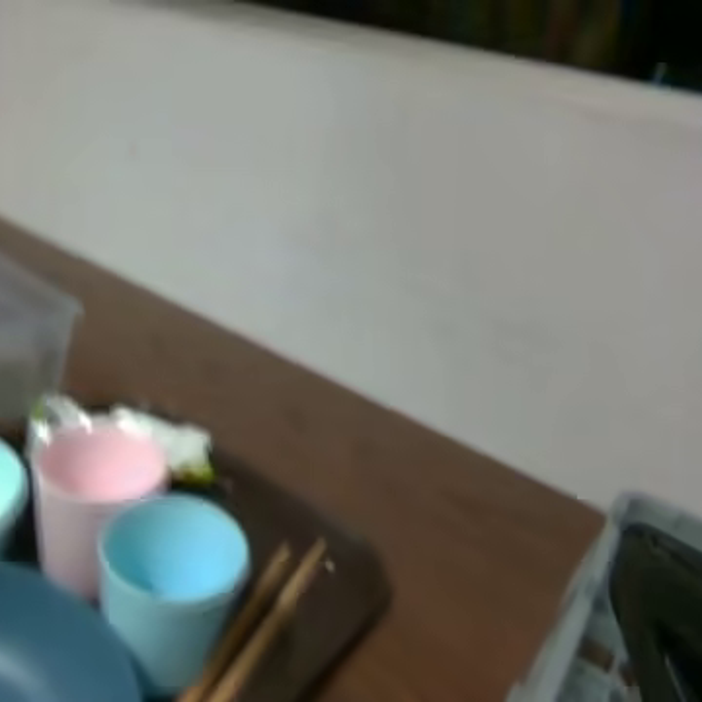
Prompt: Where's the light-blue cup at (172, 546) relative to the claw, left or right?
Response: It's left for the light-blue cup at (172, 546).

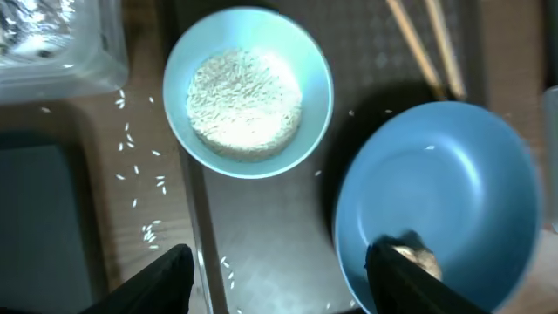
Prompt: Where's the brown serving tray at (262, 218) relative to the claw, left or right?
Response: It's left for the brown serving tray at (262, 218).

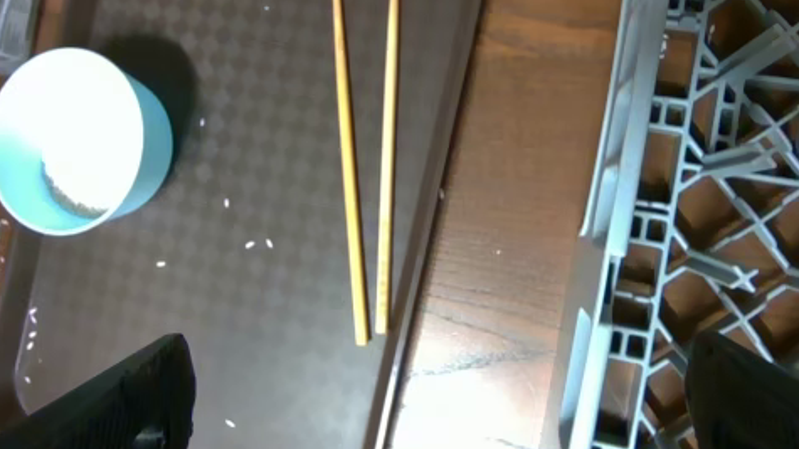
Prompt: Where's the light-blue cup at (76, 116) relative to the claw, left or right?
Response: It's left for the light-blue cup at (76, 116).

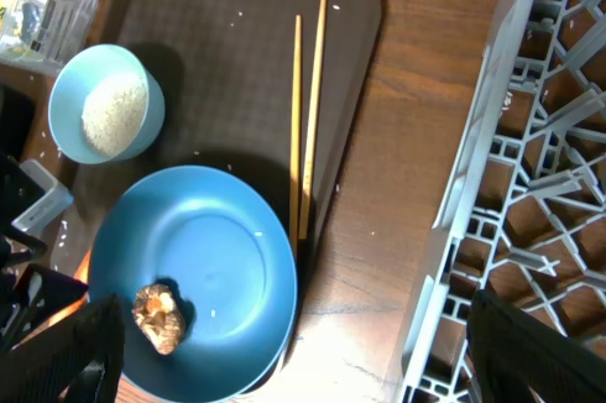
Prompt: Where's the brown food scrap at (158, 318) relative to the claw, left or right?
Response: It's left for the brown food scrap at (158, 318).

